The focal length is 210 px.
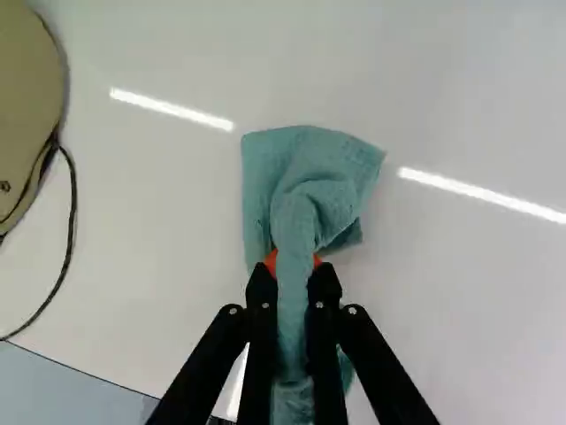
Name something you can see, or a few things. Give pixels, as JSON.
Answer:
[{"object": "green towel", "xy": [309, 165]}]

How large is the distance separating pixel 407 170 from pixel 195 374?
235 millimetres

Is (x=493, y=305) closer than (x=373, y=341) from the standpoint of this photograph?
No

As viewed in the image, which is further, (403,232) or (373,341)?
(403,232)

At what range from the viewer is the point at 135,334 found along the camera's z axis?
212 millimetres

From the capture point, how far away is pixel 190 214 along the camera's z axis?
21.8cm

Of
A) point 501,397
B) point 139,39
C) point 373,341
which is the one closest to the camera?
point 373,341

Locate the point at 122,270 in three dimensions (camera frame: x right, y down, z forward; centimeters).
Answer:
(-17.4, 5.1, 21.7)

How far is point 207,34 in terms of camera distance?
0.23 meters

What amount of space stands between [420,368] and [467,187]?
7.31 inches

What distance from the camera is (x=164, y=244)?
0.22 m

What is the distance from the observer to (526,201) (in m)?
0.21

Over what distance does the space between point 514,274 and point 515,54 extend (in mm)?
240

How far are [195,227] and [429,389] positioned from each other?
0.28 m

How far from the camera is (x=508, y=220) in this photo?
0.681 feet

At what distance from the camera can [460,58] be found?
219 mm

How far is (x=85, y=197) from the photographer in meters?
0.22

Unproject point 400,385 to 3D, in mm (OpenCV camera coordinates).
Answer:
(46, 68, 86)
